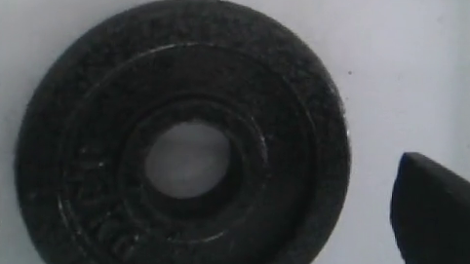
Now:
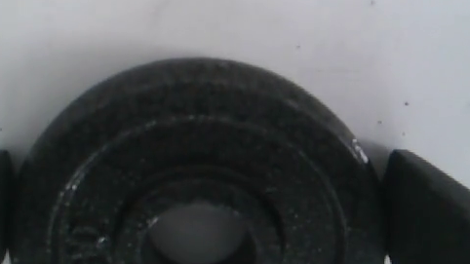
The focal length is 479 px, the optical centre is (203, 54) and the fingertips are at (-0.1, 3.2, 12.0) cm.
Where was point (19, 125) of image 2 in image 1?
[17, 75]
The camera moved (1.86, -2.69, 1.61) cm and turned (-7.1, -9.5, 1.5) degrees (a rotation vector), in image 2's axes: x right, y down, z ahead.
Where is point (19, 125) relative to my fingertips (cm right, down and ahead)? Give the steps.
Match in image 1: (17, 75)
Lens distortion: small
With the camera's turn undone = (17, 75) rotated by (7.1, 9.5, -1.5) degrees = (103, 19)
Disparity in y = 19 - 125 = -106 px
Pixels from centre = 19 - 54 = -35 px
Depth = (focal length × move down - pixels from centre × move ahead) / disparity = (479 × (-2.69) - (-35) × 1.61) / (-106) = (-1288.51 - (-56.35)) / (-106) = -1232.16 / (-106) = 11.6 cm
Right of the camera = (x - centre x) × depth / focal length = (19 - 203) × 11.6 / 479 = -4.5 cm
Down from the camera = (y - centre y) × depth / focal length = (125 - 54) × 11.6 / 479 = 1.7 cm
Offset = (right, down, depth) - fingertips = (-4.5, 1.7, 11.6) - (-0.1, 3.2, 12.0) = (-4.4, -1.5, -0.4) cm
Would the fingertips close on that exact spot? maybe
